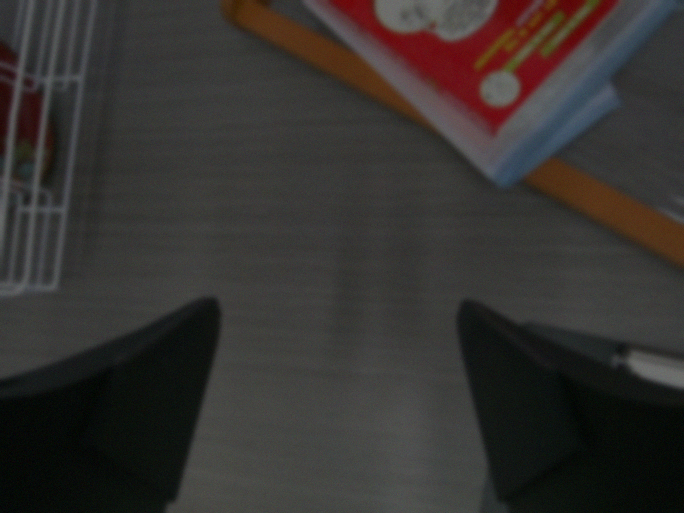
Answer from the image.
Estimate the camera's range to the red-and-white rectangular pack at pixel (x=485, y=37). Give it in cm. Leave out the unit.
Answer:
26.2
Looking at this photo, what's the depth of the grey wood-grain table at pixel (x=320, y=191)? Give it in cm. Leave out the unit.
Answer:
31.5
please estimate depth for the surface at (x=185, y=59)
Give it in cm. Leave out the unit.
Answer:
35.2
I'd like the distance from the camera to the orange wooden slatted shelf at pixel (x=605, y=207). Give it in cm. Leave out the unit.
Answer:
25.3
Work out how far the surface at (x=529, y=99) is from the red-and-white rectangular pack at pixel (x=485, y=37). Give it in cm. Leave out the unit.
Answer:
4.9
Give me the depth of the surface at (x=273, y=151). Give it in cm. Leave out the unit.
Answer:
32.7
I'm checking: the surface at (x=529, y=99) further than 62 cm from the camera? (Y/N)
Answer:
N
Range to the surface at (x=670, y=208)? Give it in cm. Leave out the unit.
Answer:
26.1
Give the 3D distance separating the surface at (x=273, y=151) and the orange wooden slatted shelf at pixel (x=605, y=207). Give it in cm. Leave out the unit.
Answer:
22.7
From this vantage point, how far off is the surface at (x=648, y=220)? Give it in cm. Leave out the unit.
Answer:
24.7
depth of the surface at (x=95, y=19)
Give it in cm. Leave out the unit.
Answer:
37.6
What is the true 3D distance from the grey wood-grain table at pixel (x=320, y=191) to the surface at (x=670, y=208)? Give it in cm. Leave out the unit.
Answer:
22.6
